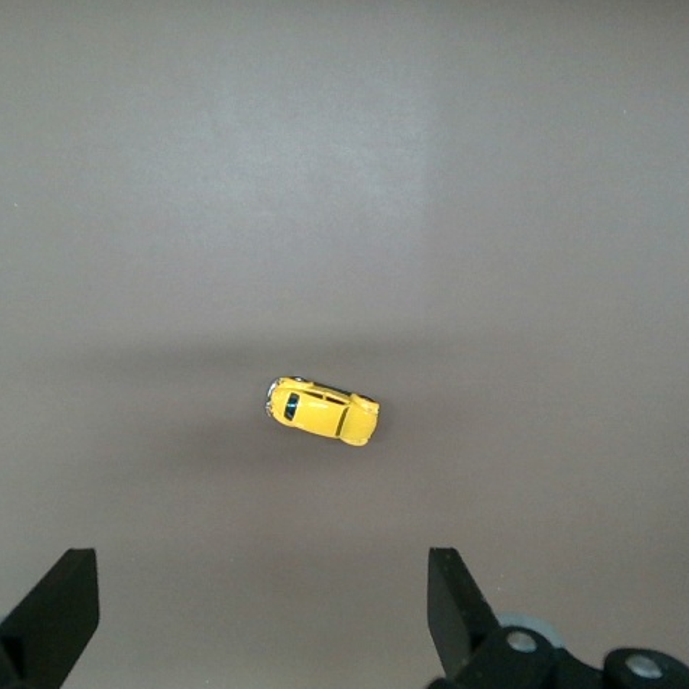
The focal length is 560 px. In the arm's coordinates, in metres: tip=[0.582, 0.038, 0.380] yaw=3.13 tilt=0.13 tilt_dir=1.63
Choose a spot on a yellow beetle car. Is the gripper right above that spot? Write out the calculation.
Yellow beetle car: at (322, 410)
Where the gripper would land: (285, 326)
Error right in the picture: about 0.032 m
Error up in the picture: about -0.073 m
Picture right, in the arm's axes = (cos(yaw), sin(yaw)) = (cos(3.13), sin(3.13)) = (-1.000, 0.012)
Picture up, in the arm's axes = (-sin(yaw), cos(yaw)) = (-0.012, -1.000)
Move = error right * picture right + error up * picture up = 0.032 * (-1.000, 0.012) + (-0.073) * (-0.012, -1.000) = (-0.031, 0.073) m
Target = tip + move = (0.582, 0.038) + (-0.031, 0.073) = (0.551, 0.111) m
Distance to move = sqrt((-0.031)^2 + 0.073^2) = 0.079 m
Lined up (within 0.02 m)? 0.079 >= 0.02, so no
